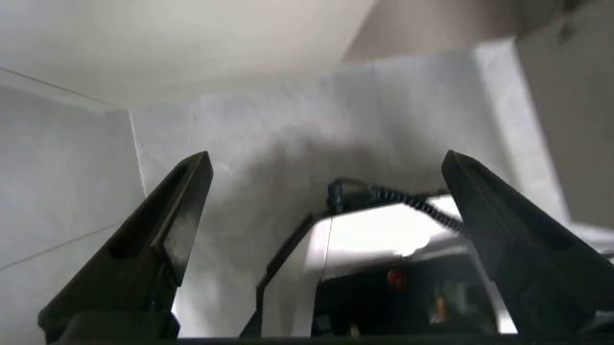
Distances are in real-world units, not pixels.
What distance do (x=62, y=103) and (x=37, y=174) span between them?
0.128 m

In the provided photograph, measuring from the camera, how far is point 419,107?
730 mm

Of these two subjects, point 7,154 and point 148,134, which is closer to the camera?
point 7,154

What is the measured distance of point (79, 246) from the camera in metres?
0.452

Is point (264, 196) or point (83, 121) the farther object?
point (264, 196)

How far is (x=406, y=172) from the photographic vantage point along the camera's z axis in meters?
0.737

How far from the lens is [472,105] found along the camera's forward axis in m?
0.737

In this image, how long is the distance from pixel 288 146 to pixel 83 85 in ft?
1.294

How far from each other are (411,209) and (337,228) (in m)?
0.118

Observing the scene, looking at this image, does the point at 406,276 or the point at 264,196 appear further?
the point at 264,196

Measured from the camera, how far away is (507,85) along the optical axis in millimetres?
738

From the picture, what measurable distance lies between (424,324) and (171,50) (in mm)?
561

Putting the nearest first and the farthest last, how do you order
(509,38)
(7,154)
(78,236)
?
(7,154) < (78,236) < (509,38)

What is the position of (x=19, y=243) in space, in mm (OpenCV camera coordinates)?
(-330, 79, 356)

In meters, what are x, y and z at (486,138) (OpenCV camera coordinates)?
(0.435, -0.090, 0.743)

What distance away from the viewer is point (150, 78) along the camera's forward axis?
43.9 centimetres

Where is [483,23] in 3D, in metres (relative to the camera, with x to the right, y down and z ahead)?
(0.343, -0.294, 0.596)

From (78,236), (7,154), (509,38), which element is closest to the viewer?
(7,154)

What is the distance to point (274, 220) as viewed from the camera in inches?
28.27

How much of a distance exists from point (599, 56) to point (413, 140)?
341 mm

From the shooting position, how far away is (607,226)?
0.564 metres

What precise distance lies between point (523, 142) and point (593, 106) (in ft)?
0.788

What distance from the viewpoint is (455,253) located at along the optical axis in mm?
504
